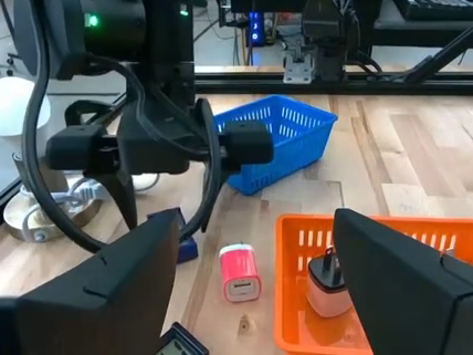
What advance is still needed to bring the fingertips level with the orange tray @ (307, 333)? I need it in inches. 3.9 in
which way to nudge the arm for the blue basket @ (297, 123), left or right right
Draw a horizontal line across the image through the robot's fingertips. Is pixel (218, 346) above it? no
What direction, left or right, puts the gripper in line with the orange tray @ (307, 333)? right
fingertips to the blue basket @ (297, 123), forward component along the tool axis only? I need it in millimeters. 354 mm
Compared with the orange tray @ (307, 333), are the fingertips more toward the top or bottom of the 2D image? top
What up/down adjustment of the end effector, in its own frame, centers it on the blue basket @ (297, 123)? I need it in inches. 2.3 in down
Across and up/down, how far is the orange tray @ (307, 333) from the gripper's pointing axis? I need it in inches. 1.9 in right, then 5.8 in down
